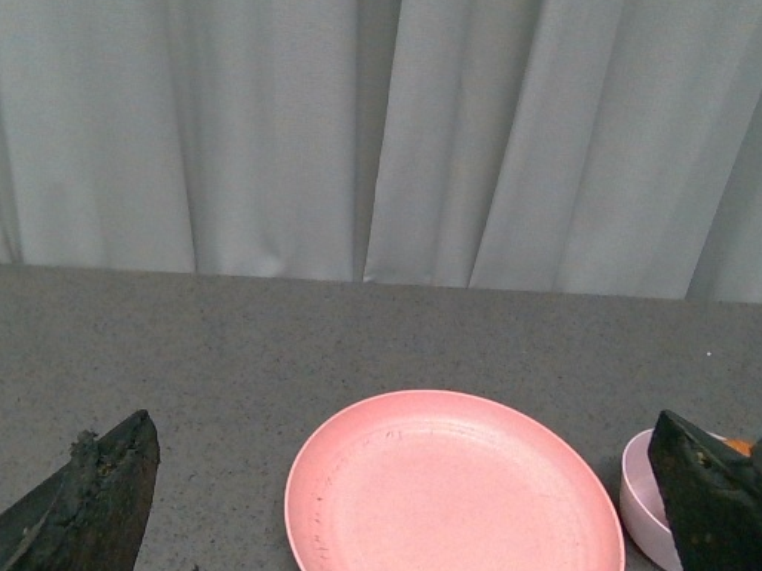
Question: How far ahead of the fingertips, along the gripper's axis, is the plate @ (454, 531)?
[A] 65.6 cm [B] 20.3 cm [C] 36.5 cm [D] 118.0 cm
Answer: [B]

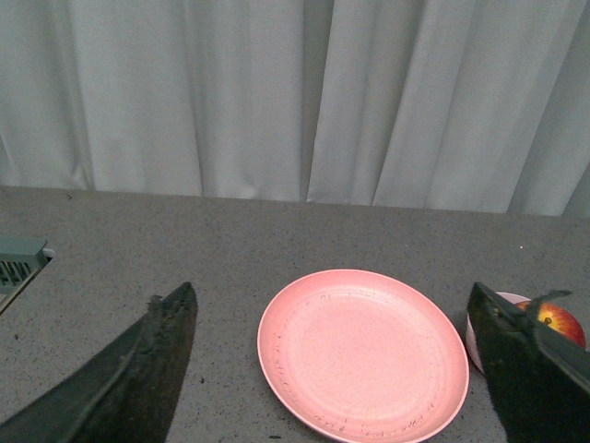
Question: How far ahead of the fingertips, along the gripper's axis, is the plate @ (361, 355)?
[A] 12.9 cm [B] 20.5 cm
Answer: [B]

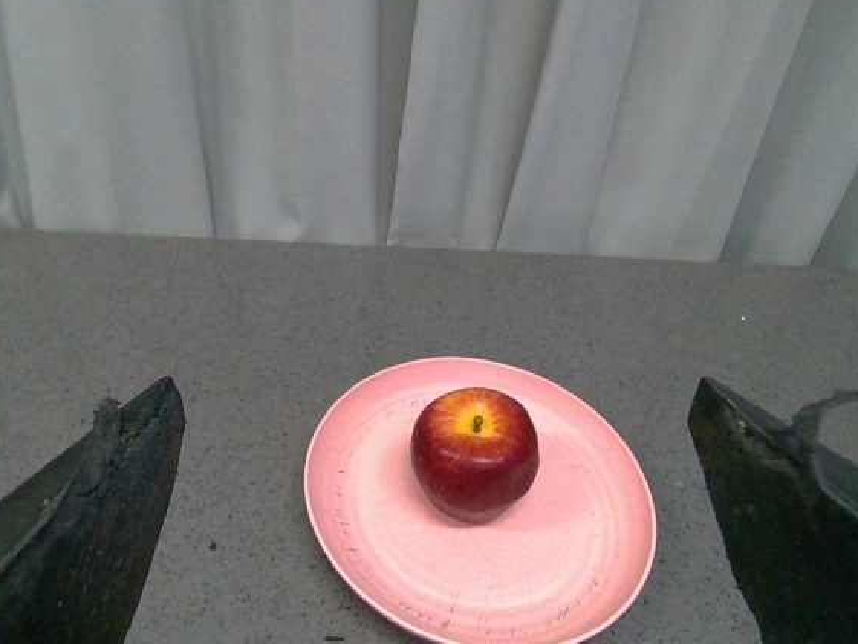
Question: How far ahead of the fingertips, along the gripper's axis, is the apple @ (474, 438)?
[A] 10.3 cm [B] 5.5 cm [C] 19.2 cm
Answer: [C]

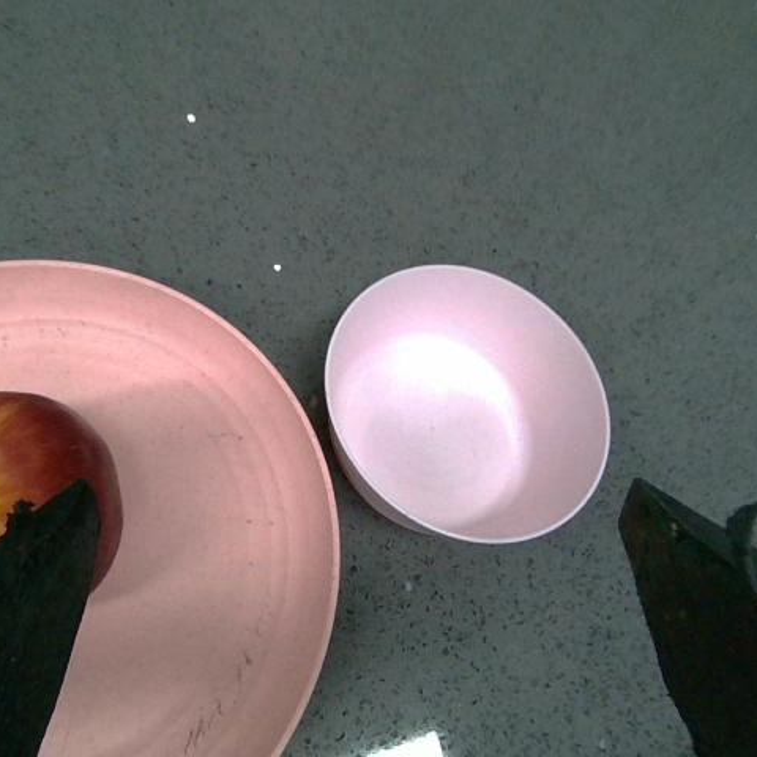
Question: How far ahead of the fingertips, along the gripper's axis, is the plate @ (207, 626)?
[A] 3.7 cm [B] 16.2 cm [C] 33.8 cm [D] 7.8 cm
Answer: [D]

